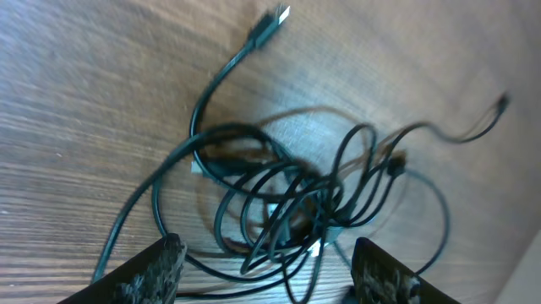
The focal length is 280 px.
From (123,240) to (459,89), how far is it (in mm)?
296

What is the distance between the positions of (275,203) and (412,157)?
146mm

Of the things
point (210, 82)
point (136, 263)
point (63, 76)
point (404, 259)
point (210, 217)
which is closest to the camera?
point (136, 263)

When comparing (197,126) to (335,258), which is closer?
(197,126)

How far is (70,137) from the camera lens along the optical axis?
119 mm

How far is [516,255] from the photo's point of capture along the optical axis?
56.0 centimetres

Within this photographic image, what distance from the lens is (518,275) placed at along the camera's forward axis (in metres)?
0.596

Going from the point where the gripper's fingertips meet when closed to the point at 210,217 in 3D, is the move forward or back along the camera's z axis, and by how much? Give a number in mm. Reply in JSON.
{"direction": "forward", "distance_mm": 73}

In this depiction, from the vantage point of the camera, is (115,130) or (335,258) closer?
(115,130)

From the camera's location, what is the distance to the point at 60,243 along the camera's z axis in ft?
0.431

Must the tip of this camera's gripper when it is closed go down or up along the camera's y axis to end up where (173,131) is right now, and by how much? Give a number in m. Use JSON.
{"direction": "up", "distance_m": 0.045}

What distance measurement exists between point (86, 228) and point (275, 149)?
10.9 centimetres

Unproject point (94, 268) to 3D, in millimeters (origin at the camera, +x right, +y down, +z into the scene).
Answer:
(-94, 62, 144)

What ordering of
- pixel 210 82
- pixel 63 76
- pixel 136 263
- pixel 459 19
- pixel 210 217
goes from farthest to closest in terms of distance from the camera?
1. pixel 459 19
2. pixel 210 217
3. pixel 210 82
4. pixel 63 76
5. pixel 136 263

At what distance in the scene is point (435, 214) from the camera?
1.040ft

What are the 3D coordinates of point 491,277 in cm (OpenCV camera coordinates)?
(42.9, 24.3, 52.8)

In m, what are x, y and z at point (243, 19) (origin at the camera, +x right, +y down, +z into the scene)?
(-0.014, -0.067, 0.138)

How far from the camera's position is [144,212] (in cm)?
14.6

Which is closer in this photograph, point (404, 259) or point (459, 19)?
point (459, 19)

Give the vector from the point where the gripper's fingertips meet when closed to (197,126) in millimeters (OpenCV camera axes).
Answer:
(-38, -48, 49)

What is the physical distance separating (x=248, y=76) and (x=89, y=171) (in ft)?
0.297

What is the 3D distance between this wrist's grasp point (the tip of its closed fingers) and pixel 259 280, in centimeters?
12.6

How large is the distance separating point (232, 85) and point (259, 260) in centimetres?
12.6

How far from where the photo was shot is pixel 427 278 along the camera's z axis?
1.222 ft

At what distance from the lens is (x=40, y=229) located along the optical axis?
0.125m

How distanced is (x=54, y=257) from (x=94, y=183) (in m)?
0.043

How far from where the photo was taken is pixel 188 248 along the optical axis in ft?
0.552
